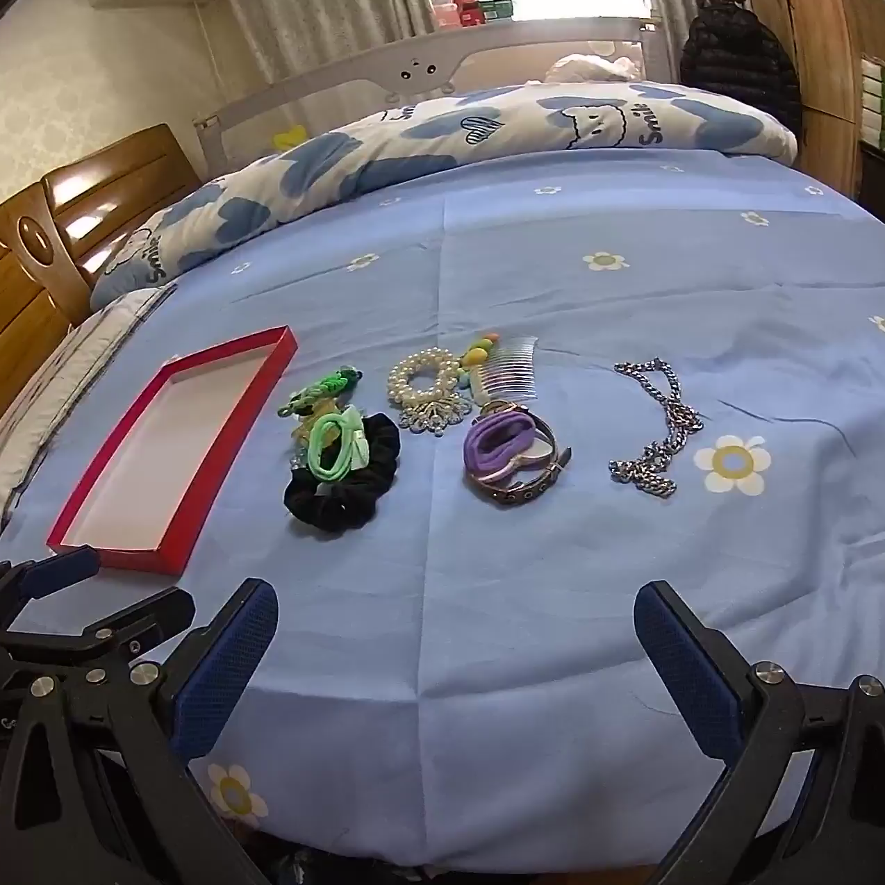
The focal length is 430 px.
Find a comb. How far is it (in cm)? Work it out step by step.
Pixel: (504, 375)
Endpoints: (469, 374), (534, 367)
Apparent size = sqrt((534 - 469)**2 + (374 - 367)**2) = 65 px
Actual size ~ 4.9 cm
Distance from the camera = focal length * actual size / apparent size = 430 * 4.9 / 65 = 32.4 cm
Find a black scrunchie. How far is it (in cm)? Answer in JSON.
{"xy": [349, 501], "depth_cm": 24.0}
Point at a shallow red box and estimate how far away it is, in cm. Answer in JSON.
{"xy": [141, 503], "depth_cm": 31.4}
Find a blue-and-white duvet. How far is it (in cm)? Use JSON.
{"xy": [458, 698], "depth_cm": 16.4}
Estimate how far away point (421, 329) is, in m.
0.39
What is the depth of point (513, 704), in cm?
15.8
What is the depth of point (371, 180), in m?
0.81
